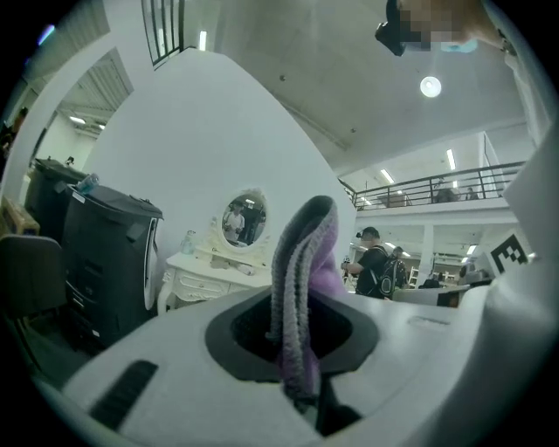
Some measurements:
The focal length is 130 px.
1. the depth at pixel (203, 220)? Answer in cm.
116.8 cm.
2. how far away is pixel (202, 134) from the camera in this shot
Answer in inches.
44.8 in.
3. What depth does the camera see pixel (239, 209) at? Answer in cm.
137.9 cm.
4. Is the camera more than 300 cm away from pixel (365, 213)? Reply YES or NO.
YES.
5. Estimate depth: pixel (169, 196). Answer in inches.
40.2 in.
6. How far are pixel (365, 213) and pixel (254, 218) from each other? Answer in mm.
3988 mm.
